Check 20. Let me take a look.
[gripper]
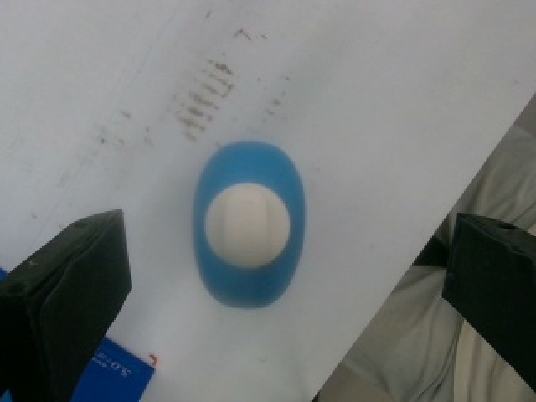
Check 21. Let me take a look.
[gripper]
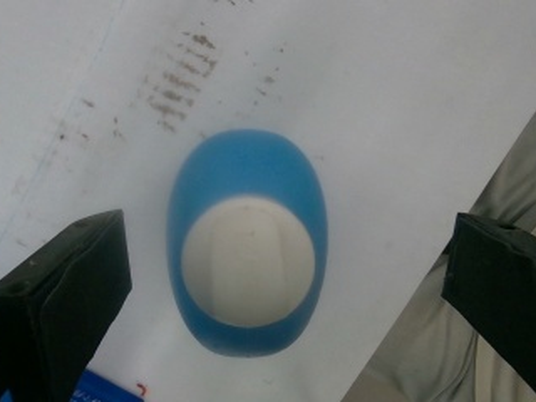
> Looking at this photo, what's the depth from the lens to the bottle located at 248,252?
79 mm
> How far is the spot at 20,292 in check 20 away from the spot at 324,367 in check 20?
329 mm
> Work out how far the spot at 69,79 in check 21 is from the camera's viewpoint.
255 mm
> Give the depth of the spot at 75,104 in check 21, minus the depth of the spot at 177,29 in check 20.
-53 mm
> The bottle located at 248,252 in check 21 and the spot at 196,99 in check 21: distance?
208 mm
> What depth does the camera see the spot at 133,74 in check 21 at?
257 mm
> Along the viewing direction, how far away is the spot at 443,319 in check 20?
467 mm
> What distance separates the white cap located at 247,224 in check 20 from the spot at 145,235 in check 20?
221 mm
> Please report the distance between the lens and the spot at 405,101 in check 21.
274 mm
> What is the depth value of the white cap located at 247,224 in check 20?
131 mm
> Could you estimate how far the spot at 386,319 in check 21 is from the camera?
294 mm
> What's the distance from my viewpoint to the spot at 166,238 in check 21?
273 mm
